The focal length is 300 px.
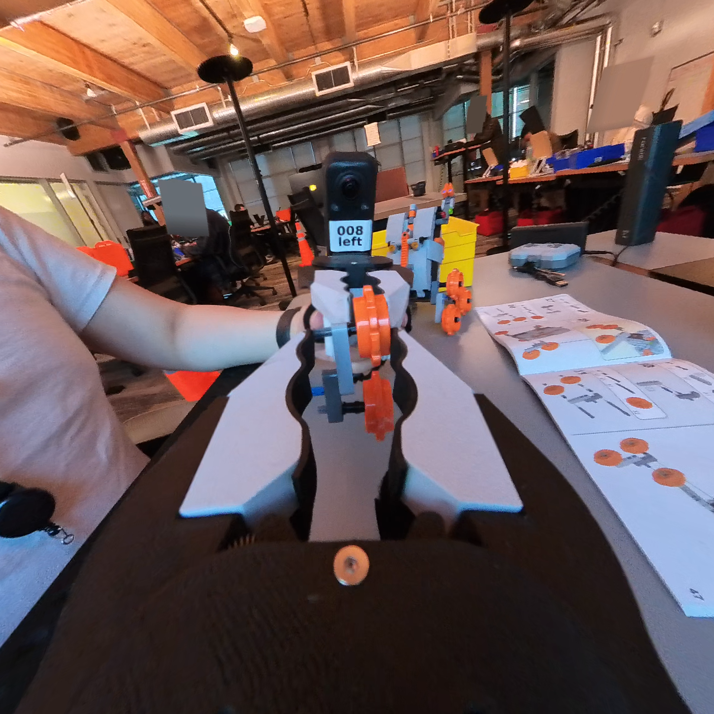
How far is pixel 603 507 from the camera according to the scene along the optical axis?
171 millimetres

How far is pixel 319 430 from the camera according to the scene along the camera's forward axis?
282mm

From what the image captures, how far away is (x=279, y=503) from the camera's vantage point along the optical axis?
0.068m

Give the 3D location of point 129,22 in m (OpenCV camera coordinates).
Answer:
(-2.509, -3.685, 3.300)

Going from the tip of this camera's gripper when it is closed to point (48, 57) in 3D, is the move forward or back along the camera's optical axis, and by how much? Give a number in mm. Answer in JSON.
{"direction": "forward", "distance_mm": 3280}

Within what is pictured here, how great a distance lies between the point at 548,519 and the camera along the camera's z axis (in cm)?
6.0

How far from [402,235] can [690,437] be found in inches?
12.64

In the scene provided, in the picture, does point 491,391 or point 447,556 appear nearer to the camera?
point 447,556

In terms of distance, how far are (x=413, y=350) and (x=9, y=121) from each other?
7660 millimetres

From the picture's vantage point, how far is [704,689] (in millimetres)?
110

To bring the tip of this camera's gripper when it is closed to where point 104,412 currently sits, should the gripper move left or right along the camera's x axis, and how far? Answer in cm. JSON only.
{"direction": "left", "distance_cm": 25.3}

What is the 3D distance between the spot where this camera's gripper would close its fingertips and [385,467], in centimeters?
12.5

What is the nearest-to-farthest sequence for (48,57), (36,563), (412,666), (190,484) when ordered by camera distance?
(412,666) < (190,484) < (36,563) < (48,57)

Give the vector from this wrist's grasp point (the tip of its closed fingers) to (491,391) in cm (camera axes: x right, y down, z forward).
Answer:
(12.7, 4.5, 12.5)

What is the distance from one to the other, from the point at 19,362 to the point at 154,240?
2.409 m

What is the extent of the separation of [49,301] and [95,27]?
232.35 inches

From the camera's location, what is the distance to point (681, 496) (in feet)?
0.545

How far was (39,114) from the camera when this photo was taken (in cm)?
484.0

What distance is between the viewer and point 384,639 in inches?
1.67

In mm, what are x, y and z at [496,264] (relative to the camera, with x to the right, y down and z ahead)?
(289, -191, 619)

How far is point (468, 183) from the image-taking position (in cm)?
459.8

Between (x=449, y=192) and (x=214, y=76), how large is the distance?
288.5 cm

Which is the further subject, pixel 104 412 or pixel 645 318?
pixel 645 318

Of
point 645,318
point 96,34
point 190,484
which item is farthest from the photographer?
point 96,34

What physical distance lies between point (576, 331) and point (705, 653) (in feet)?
0.829

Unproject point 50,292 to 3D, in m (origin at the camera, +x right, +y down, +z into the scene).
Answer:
(-0.320, -0.068, 0.313)

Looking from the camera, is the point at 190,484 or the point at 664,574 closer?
the point at 190,484
